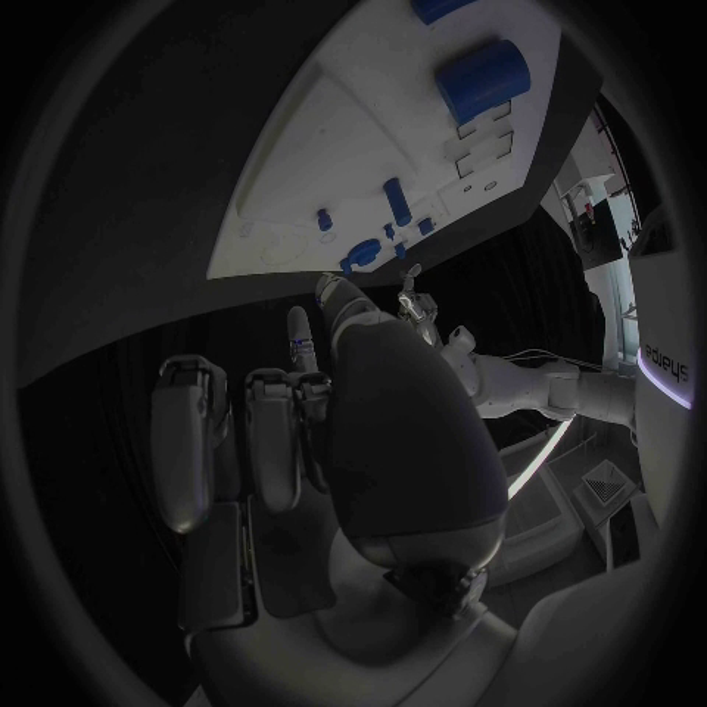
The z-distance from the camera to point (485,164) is 0.168 m.
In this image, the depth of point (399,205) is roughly 0.166 m.
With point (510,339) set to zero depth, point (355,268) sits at -0.533 m.
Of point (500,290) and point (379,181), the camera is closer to point (379,181).
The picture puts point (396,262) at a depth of 0.536 m.
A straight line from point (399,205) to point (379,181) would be 0.028 m long.
